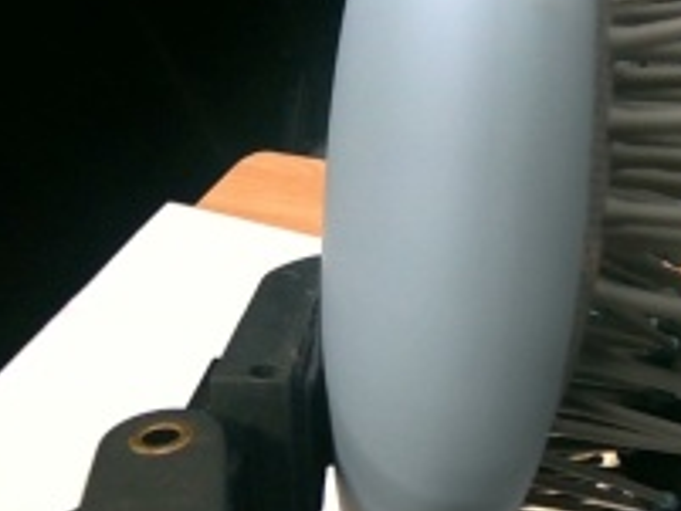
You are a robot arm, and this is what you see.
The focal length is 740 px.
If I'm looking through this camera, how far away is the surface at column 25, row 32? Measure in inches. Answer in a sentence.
The distance between the lens and the surface at column 25, row 32 is 48.6 inches.
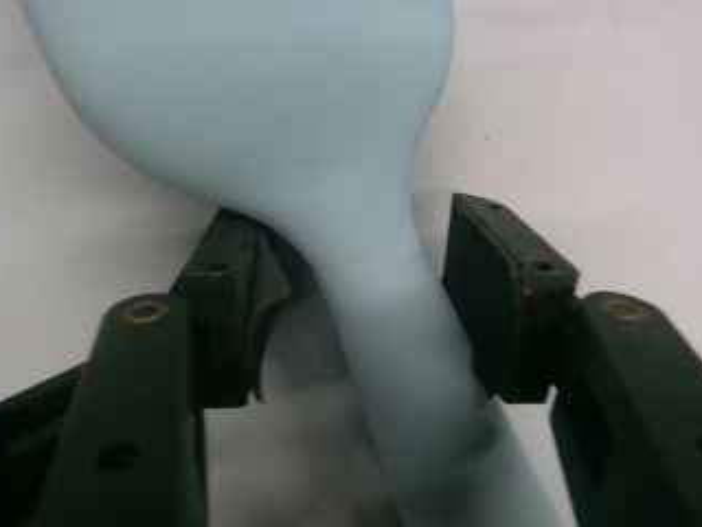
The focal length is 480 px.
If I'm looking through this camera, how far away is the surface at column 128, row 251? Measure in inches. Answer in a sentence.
The distance between the lens and the surface at column 128, row 251 is 4.0 inches.
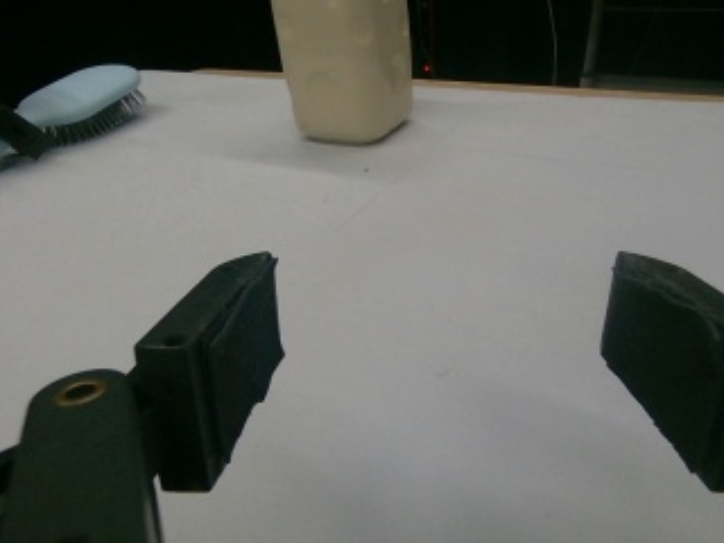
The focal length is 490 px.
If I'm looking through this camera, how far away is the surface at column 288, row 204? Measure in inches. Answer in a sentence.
The distance between the lens and the surface at column 288, row 204 is 12.2 inches.
